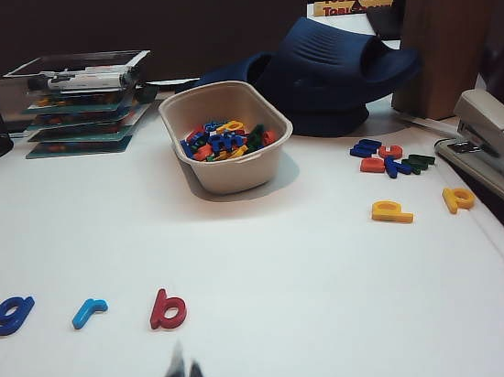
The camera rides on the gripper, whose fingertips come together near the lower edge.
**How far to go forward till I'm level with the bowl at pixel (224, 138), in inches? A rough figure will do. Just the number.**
15

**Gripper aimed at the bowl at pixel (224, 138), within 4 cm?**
No.

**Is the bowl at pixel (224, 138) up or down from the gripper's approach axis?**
down

